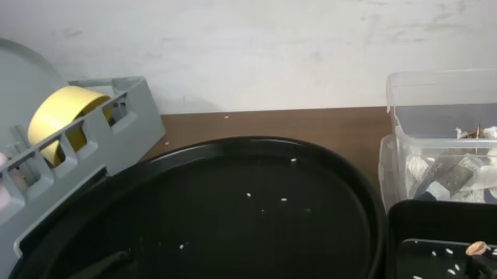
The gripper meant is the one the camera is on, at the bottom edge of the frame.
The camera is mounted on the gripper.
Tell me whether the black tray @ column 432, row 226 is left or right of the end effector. right
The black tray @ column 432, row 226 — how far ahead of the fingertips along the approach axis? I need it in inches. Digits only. 7
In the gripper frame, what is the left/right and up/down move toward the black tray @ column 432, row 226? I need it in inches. right by 5, then down by 5
